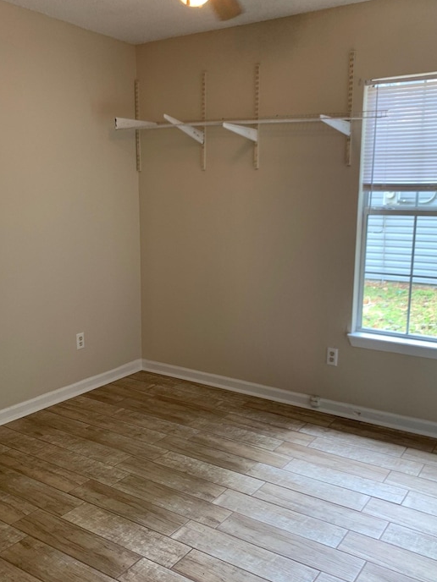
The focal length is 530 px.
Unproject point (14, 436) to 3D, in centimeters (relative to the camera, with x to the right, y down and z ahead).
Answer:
(-129, 92, 330)

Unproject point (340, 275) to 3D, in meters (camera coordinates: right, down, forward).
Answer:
(0.81, -0.10, 3.60)

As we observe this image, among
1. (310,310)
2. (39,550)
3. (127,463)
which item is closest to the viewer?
(39,550)

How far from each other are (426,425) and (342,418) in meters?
0.53

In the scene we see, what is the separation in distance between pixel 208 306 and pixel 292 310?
28.3 inches

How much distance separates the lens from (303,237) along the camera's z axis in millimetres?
3701

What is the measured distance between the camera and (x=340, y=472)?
2956mm

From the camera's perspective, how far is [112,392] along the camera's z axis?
4.09 metres

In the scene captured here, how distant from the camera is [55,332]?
3.81 meters

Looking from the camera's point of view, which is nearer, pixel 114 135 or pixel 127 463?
pixel 127 463

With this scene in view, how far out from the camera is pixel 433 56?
3.13 metres

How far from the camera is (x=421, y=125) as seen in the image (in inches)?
128

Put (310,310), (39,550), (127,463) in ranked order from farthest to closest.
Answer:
(310,310) > (127,463) > (39,550)

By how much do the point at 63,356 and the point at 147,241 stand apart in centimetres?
119

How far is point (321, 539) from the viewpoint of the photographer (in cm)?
237

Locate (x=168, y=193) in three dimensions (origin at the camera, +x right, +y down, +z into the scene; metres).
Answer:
(-0.40, -0.78, 4.28)

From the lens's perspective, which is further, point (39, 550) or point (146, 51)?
point (146, 51)

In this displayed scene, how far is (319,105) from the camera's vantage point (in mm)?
3543

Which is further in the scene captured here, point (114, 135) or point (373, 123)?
point (114, 135)

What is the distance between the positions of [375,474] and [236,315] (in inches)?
62.2

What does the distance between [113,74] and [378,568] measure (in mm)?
3691

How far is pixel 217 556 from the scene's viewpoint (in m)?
2.24

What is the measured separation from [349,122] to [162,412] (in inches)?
90.1
